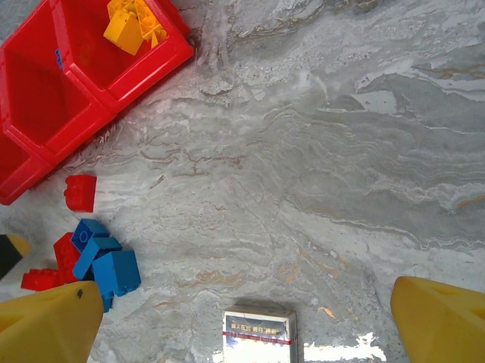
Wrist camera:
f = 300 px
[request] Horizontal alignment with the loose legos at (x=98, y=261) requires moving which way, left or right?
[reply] Left for the loose legos at (x=98, y=261).
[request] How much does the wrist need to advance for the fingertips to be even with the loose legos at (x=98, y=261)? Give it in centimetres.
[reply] About 17.9 cm, forward only.
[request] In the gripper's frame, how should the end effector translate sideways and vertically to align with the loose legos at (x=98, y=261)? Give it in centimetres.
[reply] Move 15.5 cm to the left and 13.8 cm down.
